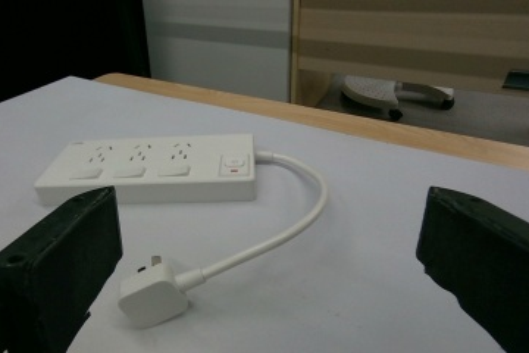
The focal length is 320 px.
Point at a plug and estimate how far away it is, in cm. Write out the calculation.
Position in the image: (153, 297)
Opposite edges: (143, 268), (180, 314)
Apparent span = √((180 − 143)² + (314 − 268)²) = 59 px
Actual span ≈ 3.9 cm
Depth = focal length × actual span ÷ apparent span = 320 × 3.9 ÷ 59 = 21.2 cm
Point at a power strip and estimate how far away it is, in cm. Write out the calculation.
Position in the image: (185, 168)
Opposite edges: (44, 172), (253, 167)
Apparent span = √((253 − 44)² + (172 − 167)²) = 209 px
Actual span ≈ 21.0 cm
Depth = focal length × actual span ÷ apparent span = 320 × 21.0 ÷ 209 = 32.2 cm
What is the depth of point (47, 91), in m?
0.58
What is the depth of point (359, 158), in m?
0.35
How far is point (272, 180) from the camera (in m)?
0.33
